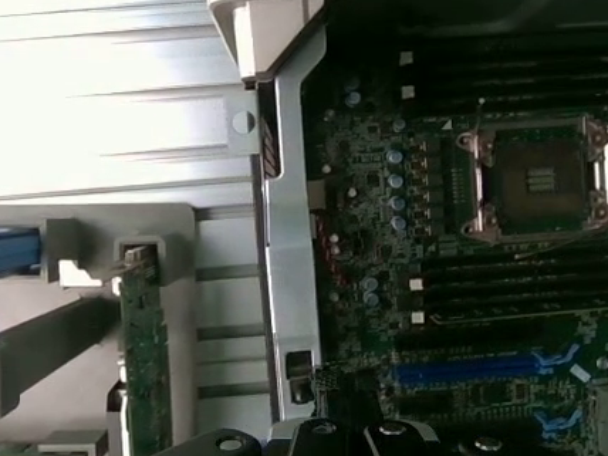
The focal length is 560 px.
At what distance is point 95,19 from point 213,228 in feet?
0.512

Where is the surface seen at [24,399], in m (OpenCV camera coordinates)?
(-0.184, 0.114, 0.370)

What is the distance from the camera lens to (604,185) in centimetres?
34.1

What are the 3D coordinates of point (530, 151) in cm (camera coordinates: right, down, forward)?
(14.2, -4.8, 34.6)

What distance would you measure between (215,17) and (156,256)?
0.525 feet

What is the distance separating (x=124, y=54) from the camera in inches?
14.36

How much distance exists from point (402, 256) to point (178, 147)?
0.161 m

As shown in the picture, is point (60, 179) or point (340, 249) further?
point (60, 179)

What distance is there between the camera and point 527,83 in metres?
0.344

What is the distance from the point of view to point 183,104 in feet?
1.200

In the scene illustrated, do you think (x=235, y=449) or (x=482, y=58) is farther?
(x=482, y=58)

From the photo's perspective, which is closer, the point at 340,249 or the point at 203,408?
the point at 340,249

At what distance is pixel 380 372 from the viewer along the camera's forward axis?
0.355 meters

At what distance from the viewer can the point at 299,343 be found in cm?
20.3

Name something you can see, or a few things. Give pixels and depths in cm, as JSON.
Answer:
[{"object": "card", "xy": [145, 368], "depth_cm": 31.3}]

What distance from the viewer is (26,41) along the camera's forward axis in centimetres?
36.5

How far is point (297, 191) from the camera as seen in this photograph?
0.707 ft

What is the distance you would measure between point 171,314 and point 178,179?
0.089 meters
